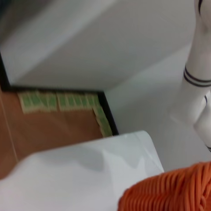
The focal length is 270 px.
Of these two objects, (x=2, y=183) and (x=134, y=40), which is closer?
(x=2, y=183)

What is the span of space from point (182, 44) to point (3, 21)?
0.995m

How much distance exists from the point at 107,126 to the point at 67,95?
41.5 cm

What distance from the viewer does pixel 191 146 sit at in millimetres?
1610

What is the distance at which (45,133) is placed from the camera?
1488mm

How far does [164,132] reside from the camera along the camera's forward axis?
1714mm

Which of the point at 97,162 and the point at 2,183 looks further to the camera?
the point at 97,162

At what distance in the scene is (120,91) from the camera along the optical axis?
74.88 inches

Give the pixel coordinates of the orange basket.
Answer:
(184, 189)

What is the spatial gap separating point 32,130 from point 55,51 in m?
0.468

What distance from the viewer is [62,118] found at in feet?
5.378

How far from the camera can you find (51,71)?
1397mm

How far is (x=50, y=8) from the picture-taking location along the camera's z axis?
1.145m

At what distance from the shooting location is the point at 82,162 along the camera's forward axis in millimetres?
465

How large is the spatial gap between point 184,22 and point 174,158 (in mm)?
831

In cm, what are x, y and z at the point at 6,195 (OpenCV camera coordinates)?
(-12.5, 11.5, 34.0)

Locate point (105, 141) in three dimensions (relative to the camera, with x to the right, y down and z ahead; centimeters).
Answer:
(0.0, 7.3, 54.0)

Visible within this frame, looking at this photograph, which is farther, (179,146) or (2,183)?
(179,146)
